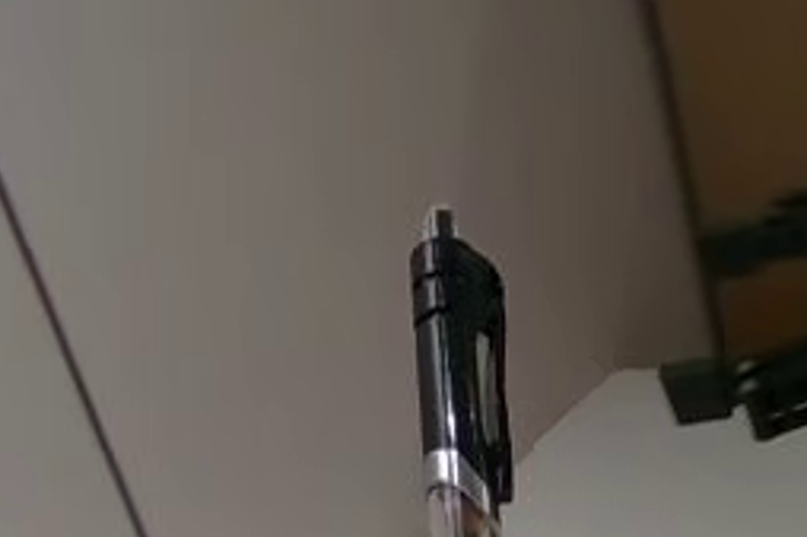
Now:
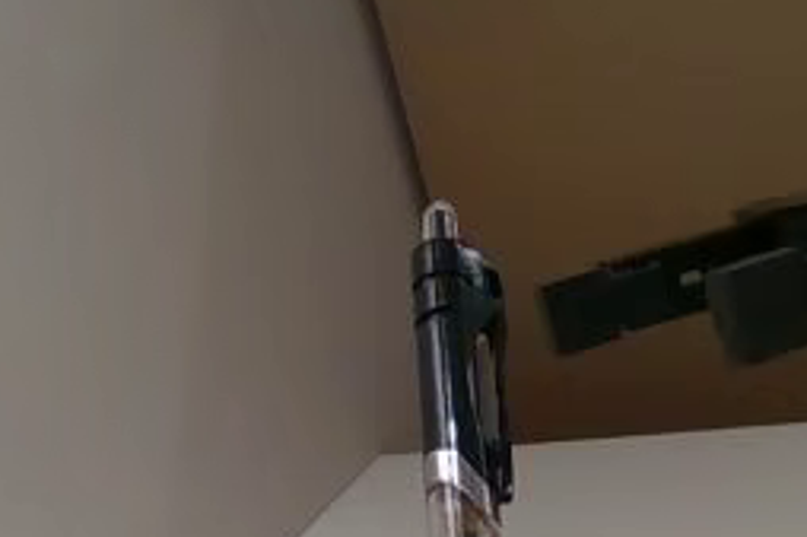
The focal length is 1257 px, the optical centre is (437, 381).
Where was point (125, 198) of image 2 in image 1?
[392, 102]
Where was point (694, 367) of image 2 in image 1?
out of view
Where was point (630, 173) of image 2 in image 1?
out of view
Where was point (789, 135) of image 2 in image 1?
out of view
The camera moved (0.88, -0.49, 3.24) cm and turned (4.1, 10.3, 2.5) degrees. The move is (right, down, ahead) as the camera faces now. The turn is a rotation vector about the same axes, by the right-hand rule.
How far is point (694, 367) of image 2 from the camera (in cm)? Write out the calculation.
Same point in image 1: out of view, so can't triangulate
Depth by eye ≈ 89.4 cm
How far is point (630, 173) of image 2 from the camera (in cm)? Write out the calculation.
Same point in image 1: out of view, so can't triangulate
Depth by eye ≈ 85.5 cm
